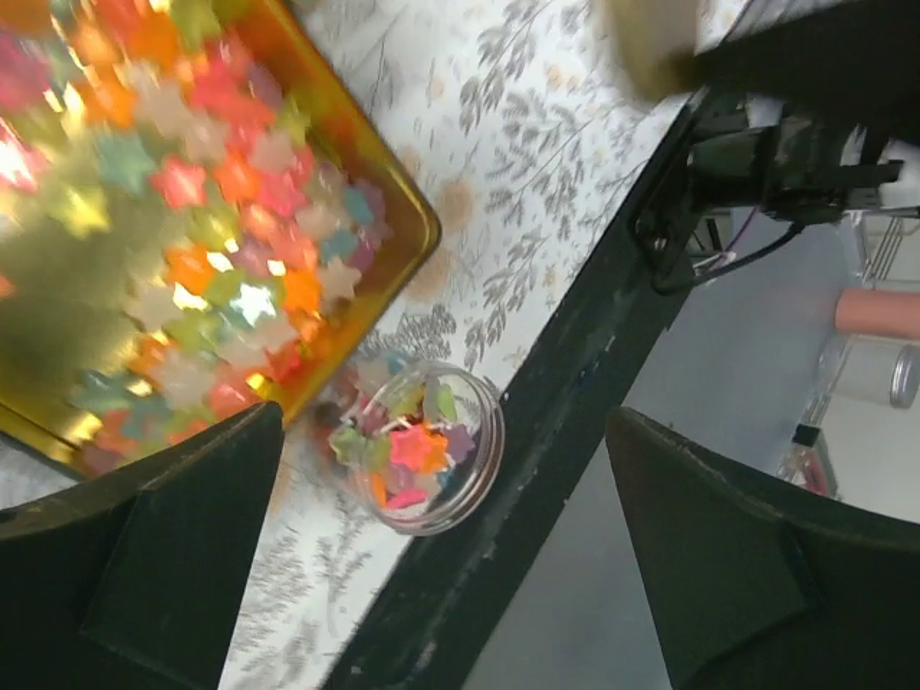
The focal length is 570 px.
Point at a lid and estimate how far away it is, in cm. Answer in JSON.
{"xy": [906, 380], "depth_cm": 69.6}
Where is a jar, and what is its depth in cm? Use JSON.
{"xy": [407, 434], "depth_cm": 27.8}
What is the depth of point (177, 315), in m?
0.232
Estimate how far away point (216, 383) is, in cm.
24.2
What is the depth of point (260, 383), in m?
0.252
